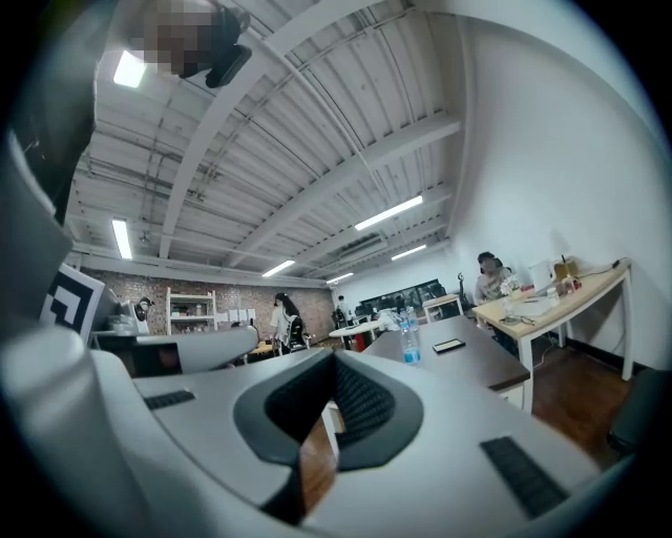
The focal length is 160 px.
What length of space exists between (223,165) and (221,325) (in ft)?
12.181

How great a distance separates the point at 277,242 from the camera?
3.835 metres

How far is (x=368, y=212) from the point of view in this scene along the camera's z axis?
348.3 cm

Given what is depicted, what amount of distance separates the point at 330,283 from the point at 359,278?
3.602 feet

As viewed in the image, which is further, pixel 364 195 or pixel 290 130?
pixel 364 195

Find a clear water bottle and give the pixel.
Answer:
(404, 344)

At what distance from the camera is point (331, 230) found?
3.945 metres

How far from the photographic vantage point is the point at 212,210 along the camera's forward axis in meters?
2.271

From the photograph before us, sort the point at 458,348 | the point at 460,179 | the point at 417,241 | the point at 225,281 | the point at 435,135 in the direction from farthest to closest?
1. the point at 417,241
2. the point at 225,281
3. the point at 460,179
4. the point at 435,135
5. the point at 458,348

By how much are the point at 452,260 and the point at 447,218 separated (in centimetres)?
142.5

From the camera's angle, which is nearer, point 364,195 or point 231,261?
point 364,195

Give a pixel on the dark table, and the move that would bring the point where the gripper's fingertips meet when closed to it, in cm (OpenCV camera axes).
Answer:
(468, 366), offset (49.7, 31.2, 31.7)

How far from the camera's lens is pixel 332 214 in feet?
10.827

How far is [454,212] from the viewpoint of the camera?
3.380 m

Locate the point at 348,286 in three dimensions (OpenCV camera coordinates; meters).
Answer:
(0.451, 0.708, 5.792)

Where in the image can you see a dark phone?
(448, 344)

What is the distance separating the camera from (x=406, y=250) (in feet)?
16.639

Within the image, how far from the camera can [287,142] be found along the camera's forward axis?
1.613m

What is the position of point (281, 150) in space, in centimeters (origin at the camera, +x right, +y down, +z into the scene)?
(-69.1, -149.4, 170.3)

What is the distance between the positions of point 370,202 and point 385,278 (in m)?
3.128
